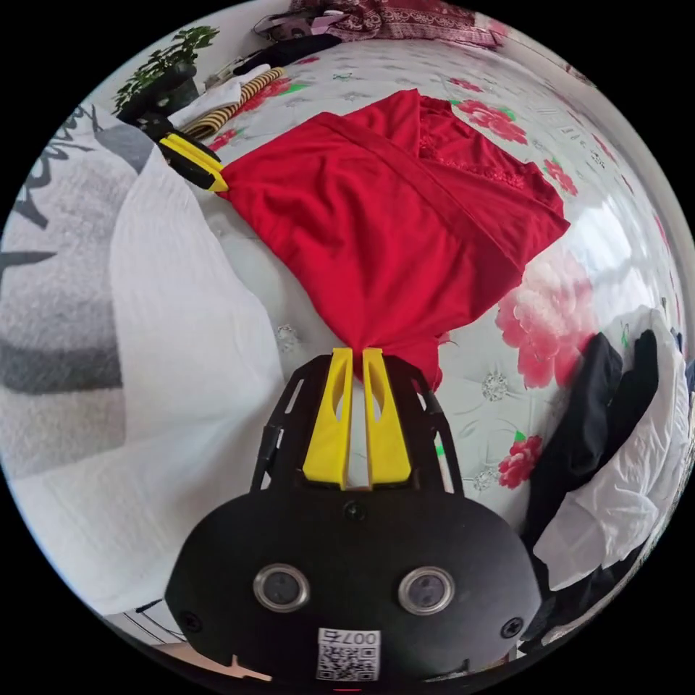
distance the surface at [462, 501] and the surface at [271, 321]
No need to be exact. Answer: 22 centimetres.
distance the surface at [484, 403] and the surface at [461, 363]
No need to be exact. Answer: 5 centimetres.
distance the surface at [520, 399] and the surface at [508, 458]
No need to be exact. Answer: 7 centimetres.
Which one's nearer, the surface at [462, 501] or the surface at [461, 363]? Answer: The surface at [462, 501].
